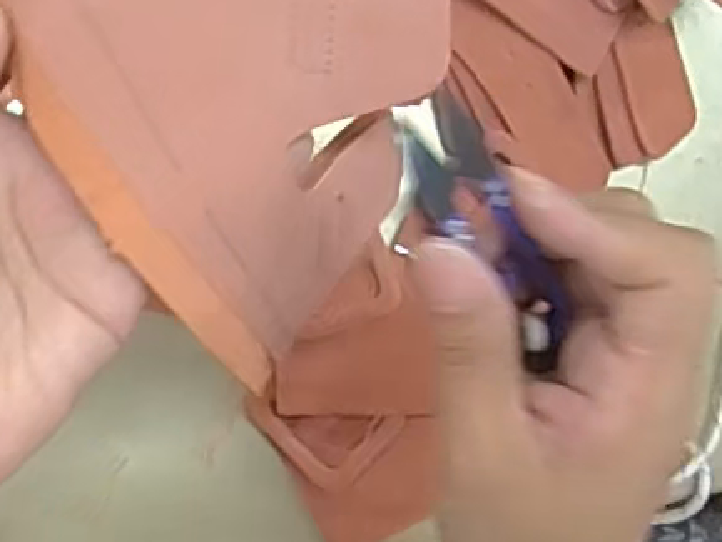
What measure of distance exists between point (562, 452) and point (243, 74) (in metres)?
0.115

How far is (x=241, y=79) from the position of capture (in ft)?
0.758

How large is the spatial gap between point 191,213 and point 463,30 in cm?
18.9

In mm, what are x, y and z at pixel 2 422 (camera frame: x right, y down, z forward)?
(-86, 36, 234)

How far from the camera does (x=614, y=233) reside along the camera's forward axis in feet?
0.767

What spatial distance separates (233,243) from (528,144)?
0.191 meters

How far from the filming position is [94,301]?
0.241m

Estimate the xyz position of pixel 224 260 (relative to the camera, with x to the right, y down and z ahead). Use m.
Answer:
(-0.035, -0.003, 0.250)

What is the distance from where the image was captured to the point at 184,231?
9.47 inches

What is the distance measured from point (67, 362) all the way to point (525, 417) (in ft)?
0.362

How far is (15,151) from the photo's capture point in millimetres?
237

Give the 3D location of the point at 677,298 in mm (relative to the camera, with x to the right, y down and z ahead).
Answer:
(67, 5, 231)

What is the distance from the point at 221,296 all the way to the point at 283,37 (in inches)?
2.70

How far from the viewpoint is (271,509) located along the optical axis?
1.307ft

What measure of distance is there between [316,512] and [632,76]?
0.701 feet

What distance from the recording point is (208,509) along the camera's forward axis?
1.293 ft

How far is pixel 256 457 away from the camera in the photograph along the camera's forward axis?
39.3 cm

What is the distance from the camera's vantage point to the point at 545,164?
0.412 m
